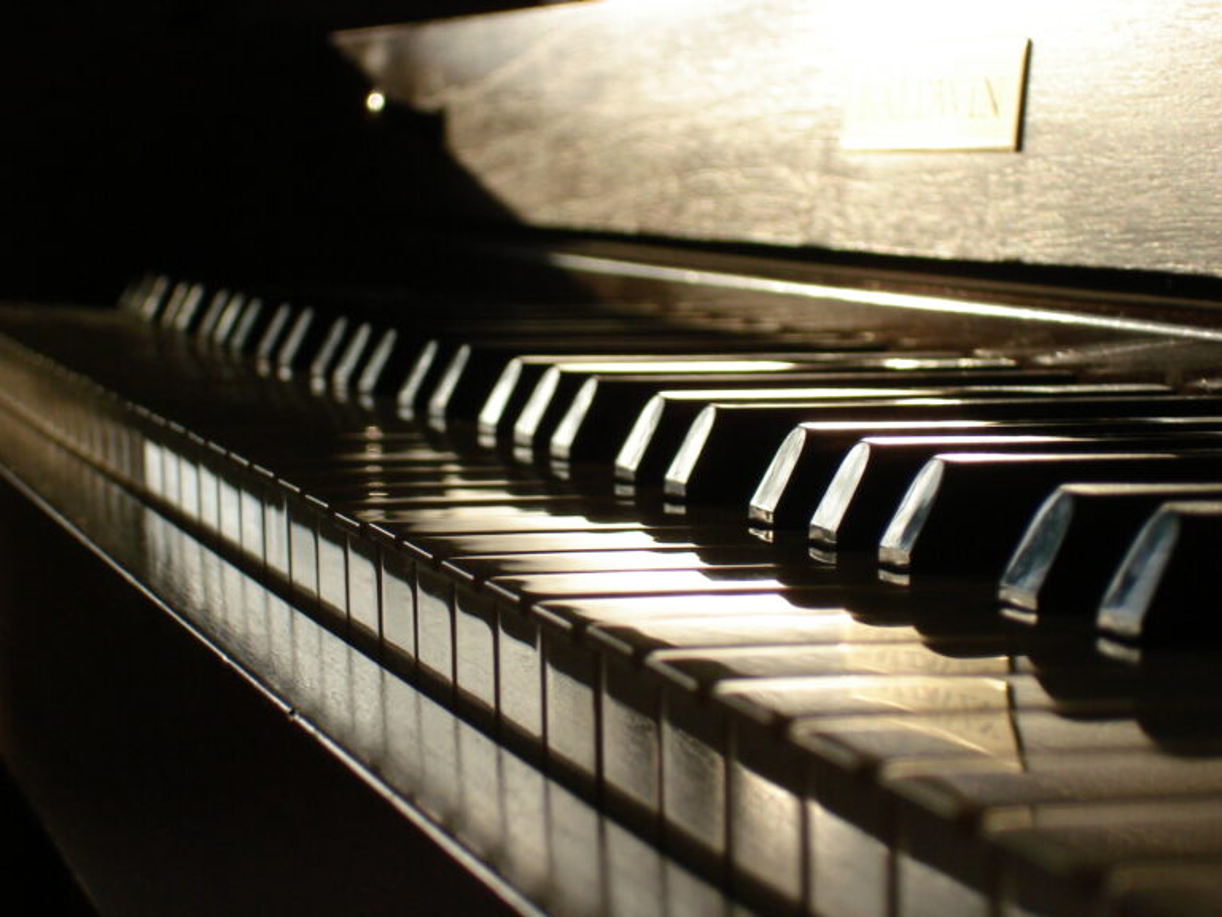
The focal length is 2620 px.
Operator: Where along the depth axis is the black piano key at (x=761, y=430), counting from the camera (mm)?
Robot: Approximately 404 millimeters.
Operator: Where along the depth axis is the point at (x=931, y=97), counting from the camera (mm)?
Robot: Approximately 497 millimeters.
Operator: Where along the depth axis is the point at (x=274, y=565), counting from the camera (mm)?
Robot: Approximately 451 millimeters.
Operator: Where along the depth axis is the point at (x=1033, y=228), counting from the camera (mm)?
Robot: Approximately 474 millimeters.
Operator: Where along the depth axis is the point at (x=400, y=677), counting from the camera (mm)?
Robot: Approximately 393 millimeters.
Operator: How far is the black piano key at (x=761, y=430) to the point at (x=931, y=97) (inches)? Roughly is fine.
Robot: I'd say 5 inches.
